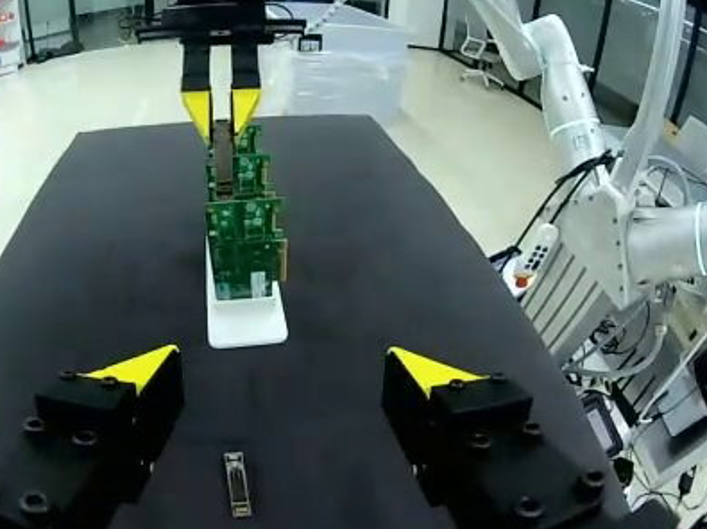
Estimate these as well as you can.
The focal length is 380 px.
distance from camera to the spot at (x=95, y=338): 0.324 metres
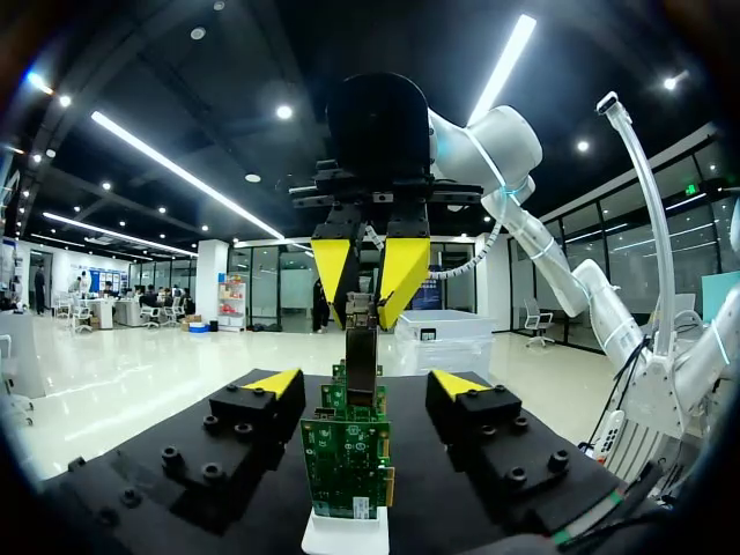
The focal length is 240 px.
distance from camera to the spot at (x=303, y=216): 4.829 metres
